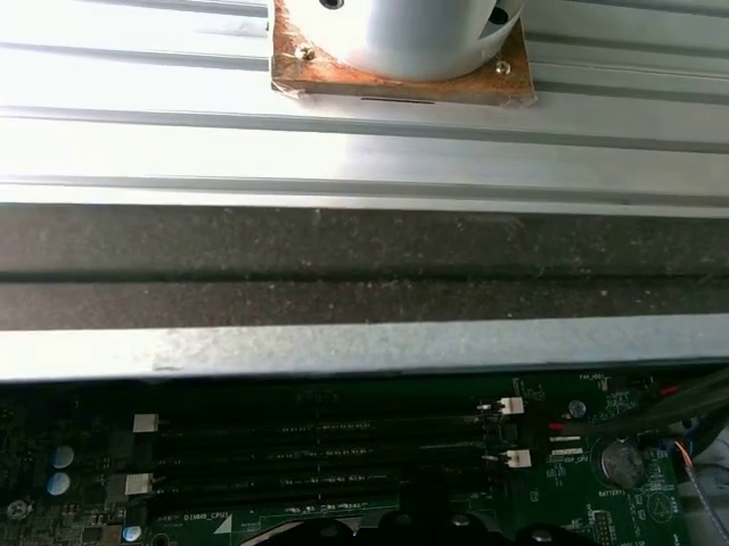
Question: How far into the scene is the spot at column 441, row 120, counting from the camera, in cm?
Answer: ~26.7 cm

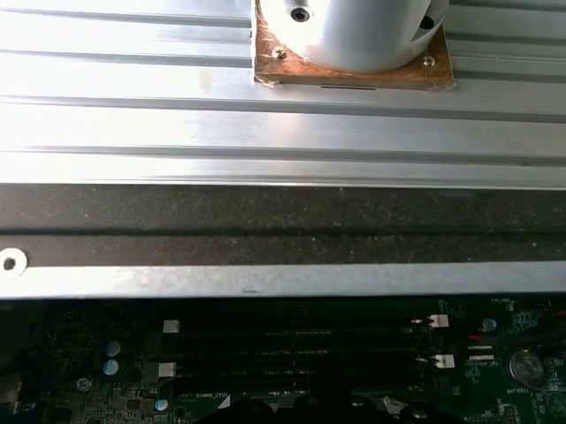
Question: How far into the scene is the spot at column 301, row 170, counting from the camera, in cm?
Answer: ~25.0 cm

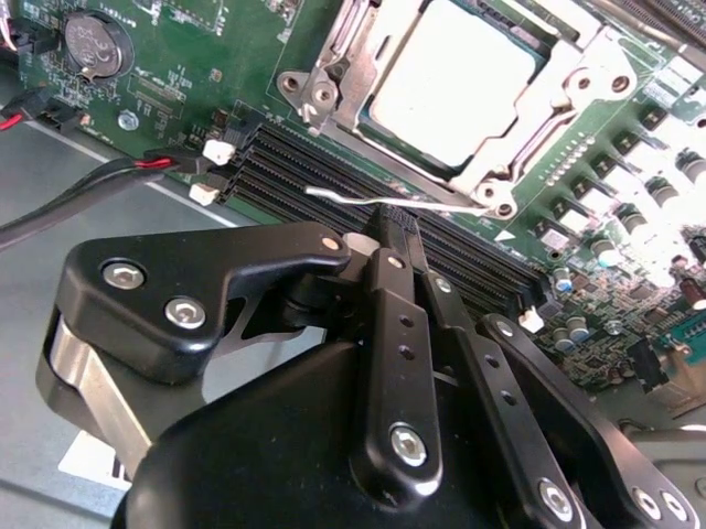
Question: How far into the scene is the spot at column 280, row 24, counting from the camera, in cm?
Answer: ~14.3 cm

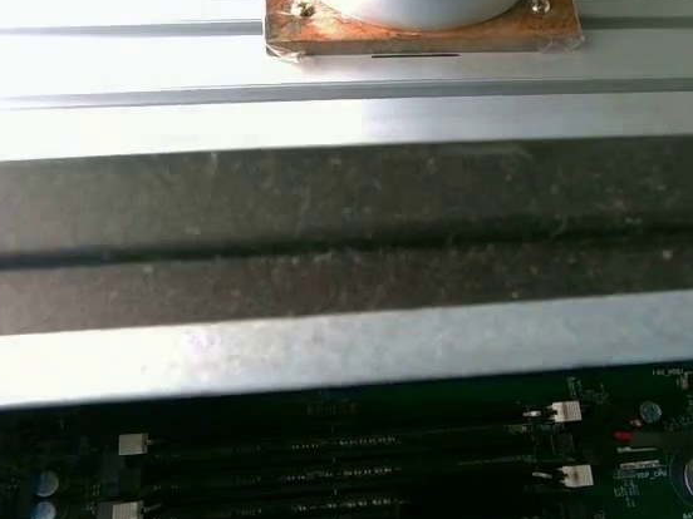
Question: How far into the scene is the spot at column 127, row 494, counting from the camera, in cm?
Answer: ~15.3 cm

